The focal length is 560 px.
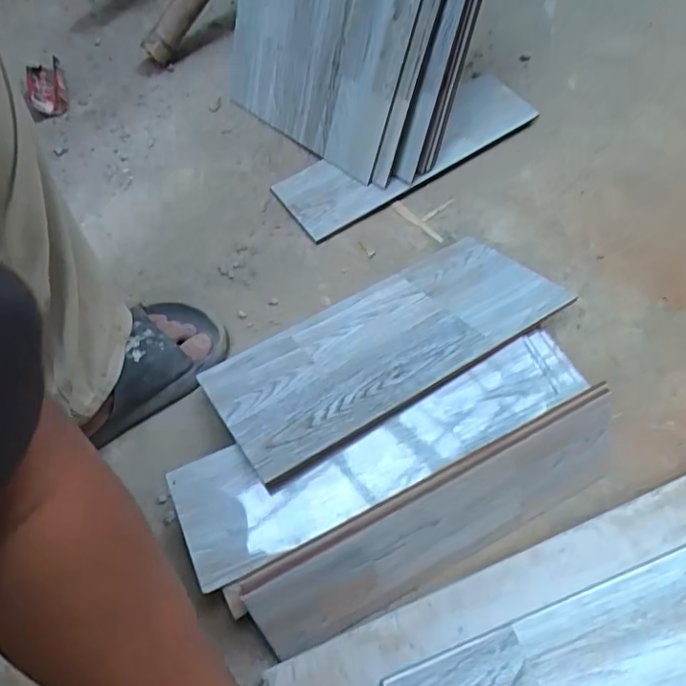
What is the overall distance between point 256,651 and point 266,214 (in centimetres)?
52.9

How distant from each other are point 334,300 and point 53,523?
496mm

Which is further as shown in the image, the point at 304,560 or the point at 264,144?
the point at 264,144

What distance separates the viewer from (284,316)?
71.5 centimetres

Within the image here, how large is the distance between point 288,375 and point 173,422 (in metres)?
0.15

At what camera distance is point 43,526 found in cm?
24.4

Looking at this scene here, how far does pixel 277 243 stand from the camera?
2.495ft

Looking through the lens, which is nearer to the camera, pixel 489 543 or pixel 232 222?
pixel 489 543

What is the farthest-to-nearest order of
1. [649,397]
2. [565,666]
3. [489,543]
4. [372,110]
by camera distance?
1. [372,110]
2. [649,397]
3. [489,543]
4. [565,666]

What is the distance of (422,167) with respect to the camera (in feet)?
2.57

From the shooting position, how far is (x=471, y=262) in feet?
2.37

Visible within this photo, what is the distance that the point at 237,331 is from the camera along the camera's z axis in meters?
0.70

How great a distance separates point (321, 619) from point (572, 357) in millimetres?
419

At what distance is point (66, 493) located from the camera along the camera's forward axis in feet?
0.82

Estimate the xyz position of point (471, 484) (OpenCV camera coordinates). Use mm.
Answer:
(122, 134, 533)

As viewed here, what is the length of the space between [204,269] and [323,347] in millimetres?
209

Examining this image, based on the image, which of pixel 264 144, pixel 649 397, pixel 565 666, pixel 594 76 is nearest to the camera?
pixel 565 666

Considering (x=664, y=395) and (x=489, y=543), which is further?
(x=664, y=395)

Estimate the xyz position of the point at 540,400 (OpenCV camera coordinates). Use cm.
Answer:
(20.7, 6.1, 58.9)

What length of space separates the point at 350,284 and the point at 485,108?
0.37 metres

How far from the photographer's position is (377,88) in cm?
72.8

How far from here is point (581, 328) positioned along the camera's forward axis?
713mm

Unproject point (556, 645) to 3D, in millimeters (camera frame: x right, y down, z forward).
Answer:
(181, 256, 478)
